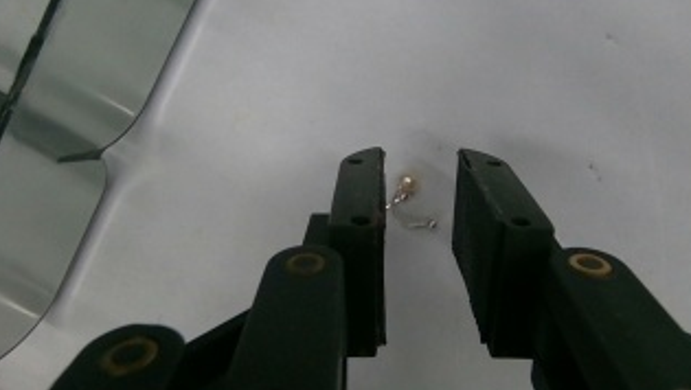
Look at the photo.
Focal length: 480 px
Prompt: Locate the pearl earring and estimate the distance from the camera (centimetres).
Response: (406, 193), 12.3 cm

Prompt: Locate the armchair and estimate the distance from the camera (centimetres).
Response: I don't see the armchair anywhere in the frame.

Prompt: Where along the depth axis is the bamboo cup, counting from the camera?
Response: I can't spot any bamboo cup.

